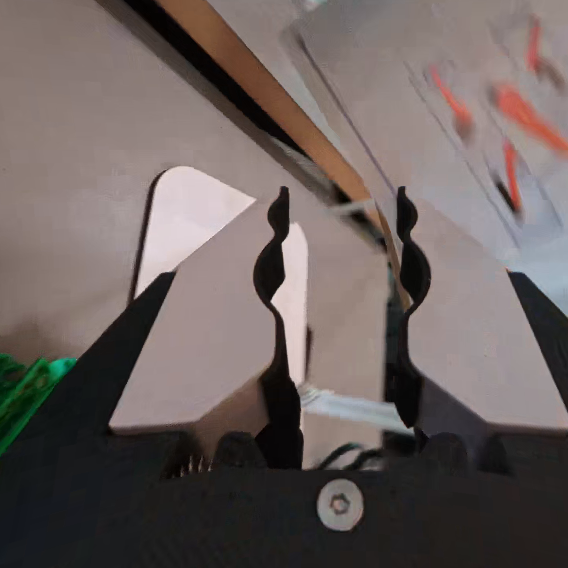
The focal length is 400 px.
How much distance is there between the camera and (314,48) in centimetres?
16.5

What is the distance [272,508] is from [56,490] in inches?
1.22

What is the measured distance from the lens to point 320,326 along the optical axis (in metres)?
0.41

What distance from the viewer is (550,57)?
0.439ft

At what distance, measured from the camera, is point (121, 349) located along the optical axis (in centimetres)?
8.4

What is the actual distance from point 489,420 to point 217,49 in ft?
1.03

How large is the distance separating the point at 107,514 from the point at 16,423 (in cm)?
16.4

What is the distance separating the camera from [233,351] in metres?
0.08

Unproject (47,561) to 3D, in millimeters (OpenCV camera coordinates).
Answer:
(-27, 32, 59)

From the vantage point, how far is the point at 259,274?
9.8 centimetres

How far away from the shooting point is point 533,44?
13.5 centimetres

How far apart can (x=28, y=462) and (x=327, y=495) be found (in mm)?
44

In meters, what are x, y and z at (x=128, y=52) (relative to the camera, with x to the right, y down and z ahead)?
(-0.101, -0.156, 0.266)

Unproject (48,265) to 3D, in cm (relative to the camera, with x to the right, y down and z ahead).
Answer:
(-11.6, -1.3, 22.5)

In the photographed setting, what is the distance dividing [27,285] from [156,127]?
128mm

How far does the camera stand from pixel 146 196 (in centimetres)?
27.0

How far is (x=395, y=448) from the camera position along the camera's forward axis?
0.50 m
